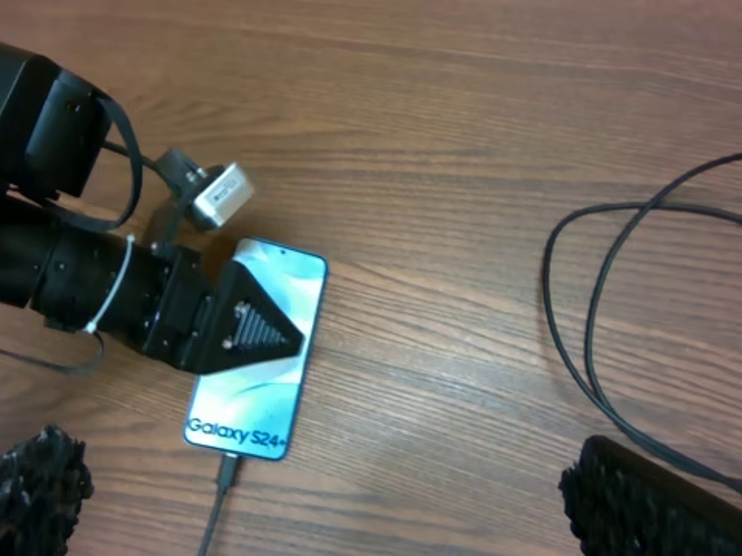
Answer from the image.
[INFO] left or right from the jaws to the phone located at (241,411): left
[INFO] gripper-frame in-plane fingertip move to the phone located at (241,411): left 7 cm / down 17 cm
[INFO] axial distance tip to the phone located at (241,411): 22 cm
